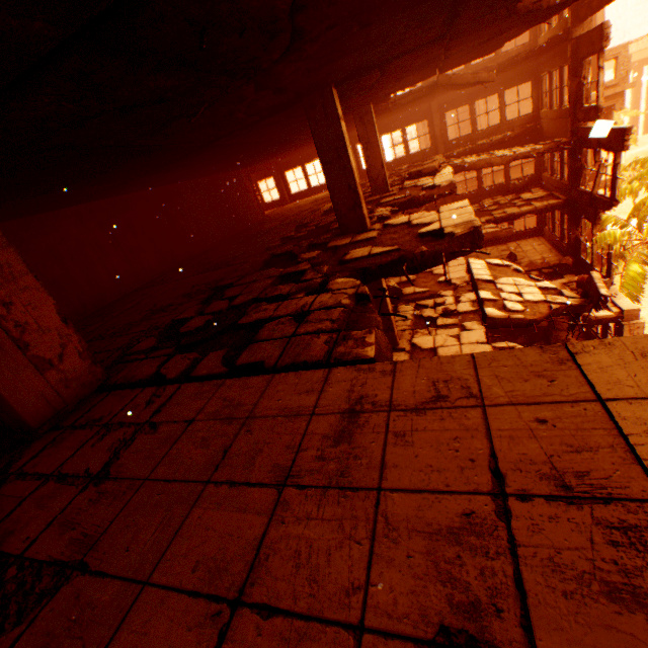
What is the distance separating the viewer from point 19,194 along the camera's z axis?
5.41m

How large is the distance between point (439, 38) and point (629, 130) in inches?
331

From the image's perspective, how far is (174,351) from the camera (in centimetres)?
434

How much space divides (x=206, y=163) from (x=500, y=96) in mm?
15936

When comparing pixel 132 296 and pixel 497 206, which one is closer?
pixel 132 296

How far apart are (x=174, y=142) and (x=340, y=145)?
9.95 feet

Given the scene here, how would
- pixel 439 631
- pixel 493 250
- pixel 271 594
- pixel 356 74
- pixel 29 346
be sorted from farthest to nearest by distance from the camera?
pixel 493 250 → pixel 356 74 → pixel 29 346 → pixel 271 594 → pixel 439 631

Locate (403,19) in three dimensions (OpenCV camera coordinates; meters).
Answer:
(0.96, -3.67, 3.91)

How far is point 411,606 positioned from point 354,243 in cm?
572

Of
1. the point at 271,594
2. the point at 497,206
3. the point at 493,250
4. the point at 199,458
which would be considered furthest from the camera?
the point at 493,250

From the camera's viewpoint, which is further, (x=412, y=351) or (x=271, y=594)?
(x=412, y=351)

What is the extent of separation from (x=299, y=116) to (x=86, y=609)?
867cm

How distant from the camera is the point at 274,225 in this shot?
13594mm

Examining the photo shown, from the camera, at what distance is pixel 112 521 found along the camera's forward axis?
2.02 m

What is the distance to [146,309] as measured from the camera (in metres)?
7.15

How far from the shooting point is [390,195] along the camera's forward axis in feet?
33.9

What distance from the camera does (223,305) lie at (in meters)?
5.32

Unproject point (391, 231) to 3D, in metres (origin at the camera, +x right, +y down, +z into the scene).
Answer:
(1.31, -1.80, 6.30)

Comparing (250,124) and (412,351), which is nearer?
(250,124)

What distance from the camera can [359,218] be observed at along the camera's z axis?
6.80 meters

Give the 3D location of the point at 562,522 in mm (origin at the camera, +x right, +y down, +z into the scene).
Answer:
(939, 784, 1276)

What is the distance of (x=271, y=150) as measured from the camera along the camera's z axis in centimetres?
1276

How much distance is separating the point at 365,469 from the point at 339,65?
5634mm
